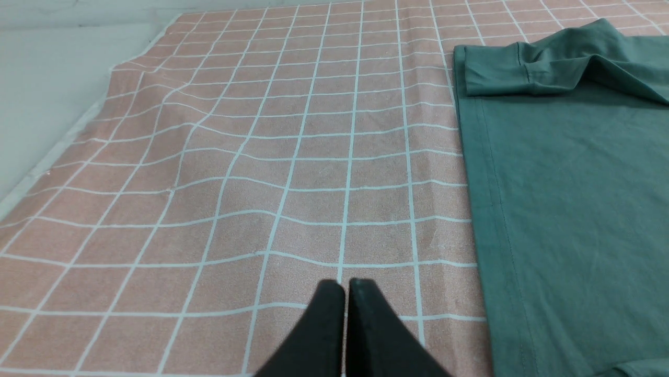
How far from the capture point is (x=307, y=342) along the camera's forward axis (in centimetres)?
8.4

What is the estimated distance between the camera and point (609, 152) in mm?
365

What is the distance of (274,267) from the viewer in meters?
0.30

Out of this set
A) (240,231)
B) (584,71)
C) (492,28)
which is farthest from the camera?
(492,28)

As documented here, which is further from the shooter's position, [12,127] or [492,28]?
[492,28]

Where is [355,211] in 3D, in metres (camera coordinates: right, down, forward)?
(0.014, 0.012, 0.340)

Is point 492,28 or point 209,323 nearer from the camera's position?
point 209,323

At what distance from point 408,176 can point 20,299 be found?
27.8 centimetres

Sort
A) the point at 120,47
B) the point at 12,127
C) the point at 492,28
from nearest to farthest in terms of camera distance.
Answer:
the point at 12,127 < the point at 492,28 < the point at 120,47

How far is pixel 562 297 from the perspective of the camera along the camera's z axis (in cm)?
26.9

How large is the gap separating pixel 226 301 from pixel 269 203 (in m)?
0.09

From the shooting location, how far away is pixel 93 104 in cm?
51.2

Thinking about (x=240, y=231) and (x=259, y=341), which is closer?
(x=259, y=341)

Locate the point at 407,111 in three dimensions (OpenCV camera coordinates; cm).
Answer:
(6.6, -7.8, 44.1)

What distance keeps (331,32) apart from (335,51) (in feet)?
0.21

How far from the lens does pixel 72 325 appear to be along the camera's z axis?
285mm

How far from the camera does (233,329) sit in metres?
0.27

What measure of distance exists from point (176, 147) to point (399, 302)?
0.25m

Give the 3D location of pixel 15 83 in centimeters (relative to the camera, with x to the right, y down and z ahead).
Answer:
(-41.0, -14.2, 60.5)

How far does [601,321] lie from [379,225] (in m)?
0.14

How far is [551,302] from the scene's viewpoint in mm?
266

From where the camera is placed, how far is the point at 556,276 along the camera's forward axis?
279 millimetres

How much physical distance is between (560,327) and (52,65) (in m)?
0.69
